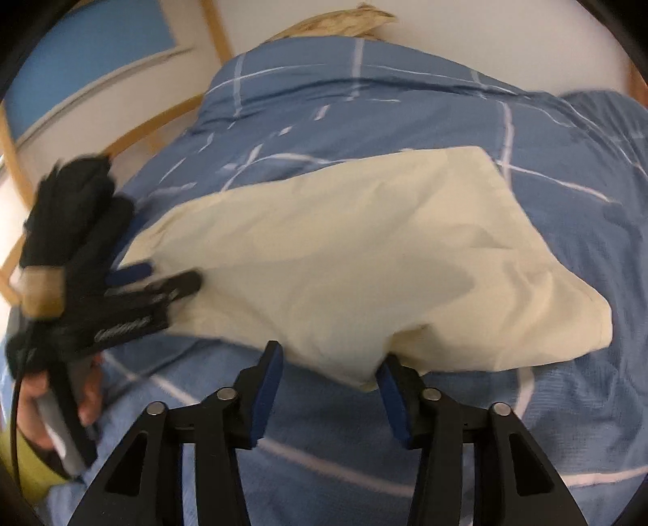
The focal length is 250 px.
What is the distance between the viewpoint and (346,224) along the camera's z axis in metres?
0.173

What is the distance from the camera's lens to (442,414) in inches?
2.43

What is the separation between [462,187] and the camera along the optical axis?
0.560 ft

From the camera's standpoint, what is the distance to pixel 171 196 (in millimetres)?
334

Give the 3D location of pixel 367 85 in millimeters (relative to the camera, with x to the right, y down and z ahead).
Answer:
(100, -476, 474)

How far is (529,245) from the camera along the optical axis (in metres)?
0.126

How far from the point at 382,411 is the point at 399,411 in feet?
0.138

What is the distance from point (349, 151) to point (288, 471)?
0.953 ft

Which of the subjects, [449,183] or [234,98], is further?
[234,98]

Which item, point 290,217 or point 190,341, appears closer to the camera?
point 190,341

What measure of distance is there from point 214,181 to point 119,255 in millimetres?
181

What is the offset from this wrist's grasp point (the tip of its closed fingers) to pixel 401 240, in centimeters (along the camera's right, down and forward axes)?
(4.5, -6.0, 2.0)

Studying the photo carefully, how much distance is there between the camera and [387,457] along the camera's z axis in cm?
8.9

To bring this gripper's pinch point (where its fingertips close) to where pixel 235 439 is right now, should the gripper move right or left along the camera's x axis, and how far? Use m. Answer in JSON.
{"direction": "left", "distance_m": 0.028}

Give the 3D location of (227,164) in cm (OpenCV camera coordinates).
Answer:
(-13.7, -15.6, 29.9)

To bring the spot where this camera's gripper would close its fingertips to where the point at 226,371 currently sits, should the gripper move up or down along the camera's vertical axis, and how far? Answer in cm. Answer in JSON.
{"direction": "down", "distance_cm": 2.2}

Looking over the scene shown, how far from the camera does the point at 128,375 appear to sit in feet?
0.467

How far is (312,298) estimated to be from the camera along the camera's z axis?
12.8cm

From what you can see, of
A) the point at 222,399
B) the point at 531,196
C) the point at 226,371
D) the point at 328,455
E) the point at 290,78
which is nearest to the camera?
the point at 222,399

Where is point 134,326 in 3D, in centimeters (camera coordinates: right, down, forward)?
(-10.6, 2.6, 10.5)

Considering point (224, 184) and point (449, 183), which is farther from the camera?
point (224, 184)

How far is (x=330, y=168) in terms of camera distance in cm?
22.3

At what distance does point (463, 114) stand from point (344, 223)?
0.855 ft

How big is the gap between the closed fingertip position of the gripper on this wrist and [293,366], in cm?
2.5

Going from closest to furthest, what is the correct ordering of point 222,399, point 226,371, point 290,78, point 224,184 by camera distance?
point 222,399, point 226,371, point 224,184, point 290,78

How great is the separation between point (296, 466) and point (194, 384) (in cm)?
8.5

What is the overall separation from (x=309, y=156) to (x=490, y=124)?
0.806ft
